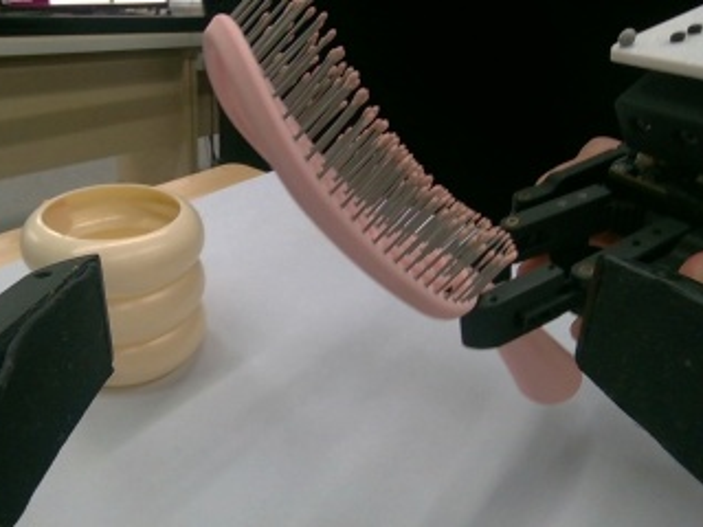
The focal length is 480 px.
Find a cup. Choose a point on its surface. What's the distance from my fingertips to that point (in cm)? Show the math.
Where the fingertips would meet: pixel (334, 271), depth ≈ 11.2 cm
Cup: pixel (124, 286), depth ≈ 25.5 cm
Ahead = object depth - fingertip depth = 25.5 - 11.2 = 14.3 cm
Right of the fingertips ≈ -10.0 cm
Down from the fingertips ≈ 1.0 cm
Distance = √(ahead² + right² + down²) = √(14.3² + (-10.0)² + 1.0²) = 17.5 cm
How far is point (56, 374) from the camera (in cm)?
7.5
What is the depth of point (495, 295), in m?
0.175
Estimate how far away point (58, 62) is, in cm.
145.1
